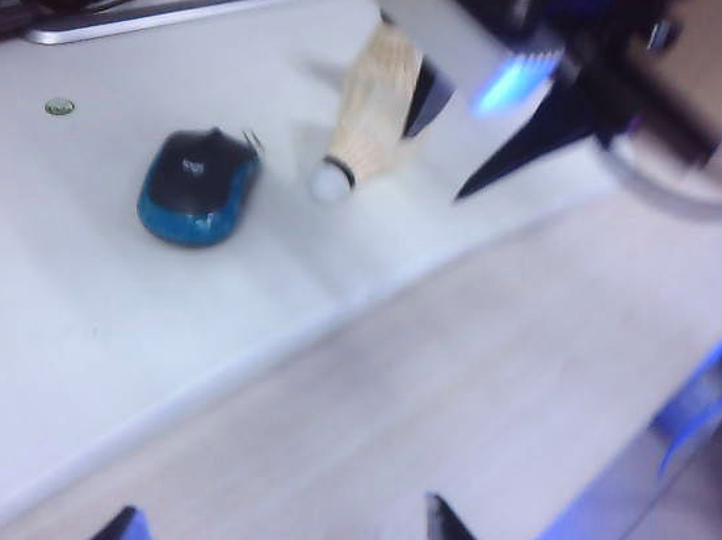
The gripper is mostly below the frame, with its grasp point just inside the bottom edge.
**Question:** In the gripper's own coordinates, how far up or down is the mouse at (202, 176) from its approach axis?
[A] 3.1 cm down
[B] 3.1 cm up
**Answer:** A

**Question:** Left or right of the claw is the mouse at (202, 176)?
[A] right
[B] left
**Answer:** B

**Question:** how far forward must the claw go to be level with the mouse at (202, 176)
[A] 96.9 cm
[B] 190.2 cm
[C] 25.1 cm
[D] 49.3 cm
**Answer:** C

